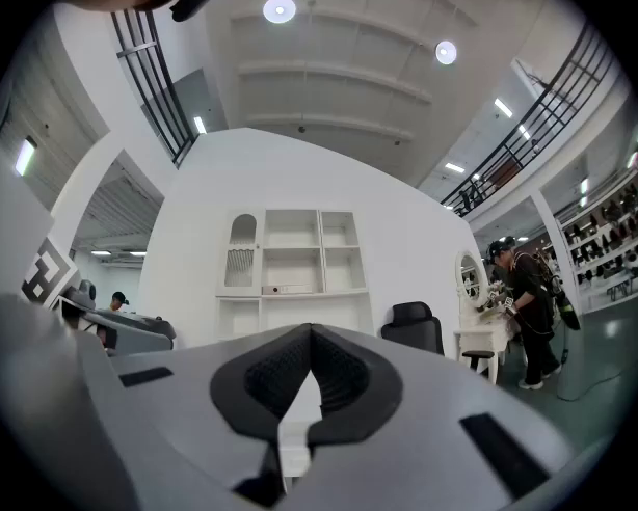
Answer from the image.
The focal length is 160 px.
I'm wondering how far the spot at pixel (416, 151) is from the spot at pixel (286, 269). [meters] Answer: 5.828 meters
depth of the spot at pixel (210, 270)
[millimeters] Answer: 1137 millimeters
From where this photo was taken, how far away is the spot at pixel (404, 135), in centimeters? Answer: 391.3 centimeters
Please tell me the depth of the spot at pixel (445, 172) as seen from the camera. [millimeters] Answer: 4080 millimeters
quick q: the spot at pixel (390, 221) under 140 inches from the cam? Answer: Yes
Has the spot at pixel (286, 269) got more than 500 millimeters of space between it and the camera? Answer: Yes
